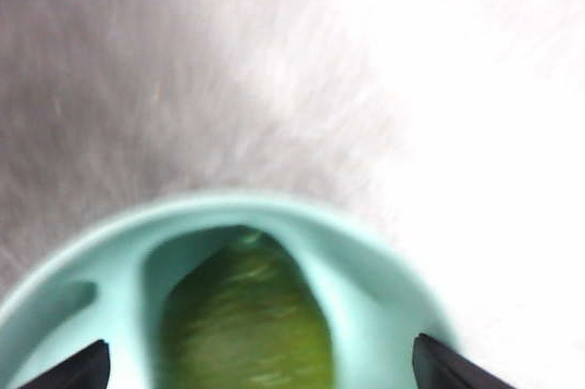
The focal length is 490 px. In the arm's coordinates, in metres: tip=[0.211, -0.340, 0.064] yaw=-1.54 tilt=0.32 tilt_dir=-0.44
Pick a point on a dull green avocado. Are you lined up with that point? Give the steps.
Dull green avocado: at (245, 380)
Spot straight below the gripper: (264, 344)
Offset right in the image ≈ -0.005 m
Offset up in the image ≈ -0.010 m
Image right, in the arm's axes = (cos(yaw), sin(yaw)) = (cos(-1.54), sin(-1.54)) = (0.031, -1.000)
Image up, in the arm's axes = (-sin(yaw), cos(yaw)) = (1.000, 0.031)
Move = offset right × image right + offset up × image up = -0.005 × (0.031, -1.000) + (-0.010) × (1.000, 0.031) = (-0.010, 0.005) m
Goal = tip + move = (0.211, -0.340) + (-0.010, 0.005) = (0.201, -0.335) m
Length of the move = √((-0.010)² + 0.005²) = 0.011 m
Lined up (within 0.02 m)? 0.011 < 0.02, so yes
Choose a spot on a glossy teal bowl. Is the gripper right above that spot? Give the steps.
Glossy teal bowl: at (101, 288)
Spot straight below the gripper: (264, 344)
Offset right in the image ≈ -0.047 m
Offset up in the image ≈ 0.009 m
Image right, in the arm's axes = (cos(yaw), sin(yaw)) = (cos(-1.54), sin(-1.54)) = (0.031, -1.000)
Image up, in the arm's axes = (-sin(yaw), cos(yaw)) = (1.000, 0.031)
Move = offset right × image right + offset up × image up = -0.047 × (0.031, -1.000) + 0.009 × (1.000, 0.031) = (0.008, 0.047) m
Goal = tip + move = (0.211, -0.340) + (0.008, 0.047) = (0.219, -0.293) m
Length of the move = √(0.008² + 0.047²) = 0.048 m
Lined up (within 0.02 m)? 0.048 ≥ 0.02, so no
